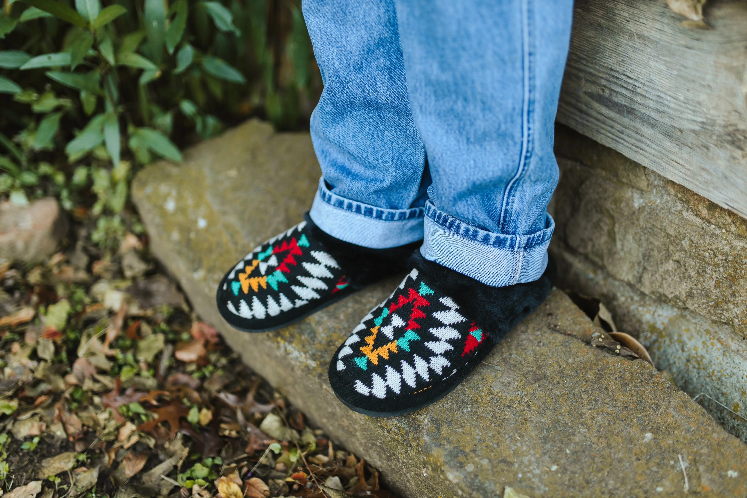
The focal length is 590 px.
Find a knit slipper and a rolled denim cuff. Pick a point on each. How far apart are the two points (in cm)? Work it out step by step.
Knit slipper: at (427, 337), depth: about 58.3 cm
Rolled denim cuff: at (485, 250), depth: about 55.7 cm
Difference across the image: about 10.0 cm
Depth difference = 58.3 - 55.7 = 2.6 cm
Total distance = sqrt(difference across the image^2 + depth difference^2) = sqrt(10.0^2 + 2.6^2) = 10.3 cm
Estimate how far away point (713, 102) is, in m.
0.527
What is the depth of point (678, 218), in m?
0.618
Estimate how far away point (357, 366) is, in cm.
58.8
